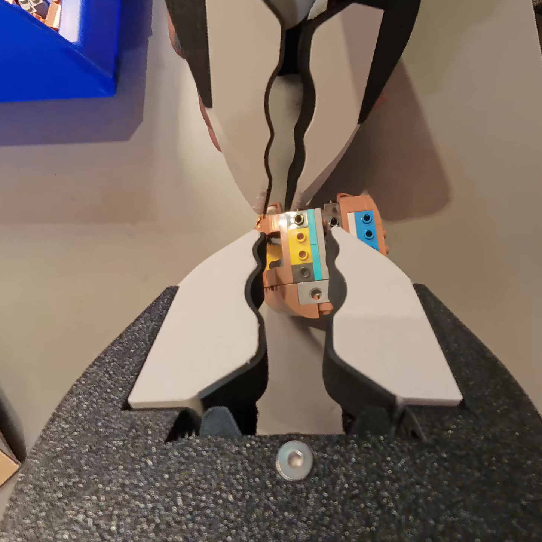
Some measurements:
<question>How far is the point at [145, 127] from me, looking through this camera?</question>
<answer>It's 8.4 inches away.</answer>
<question>Guess how far the point at [519, 235] is from the lens.</question>
<answer>Somewhere near 6.4 inches.</answer>
<question>Guess how far the point at [241, 279] is from the lens.</question>
<answer>3.9 inches, roughly.</answer>
<question>Which one is more in the foreground, the point at [308, 341] or the point at [101, 222]?</question>
<answer>The point at [308, 341], by the look of it.</answer>
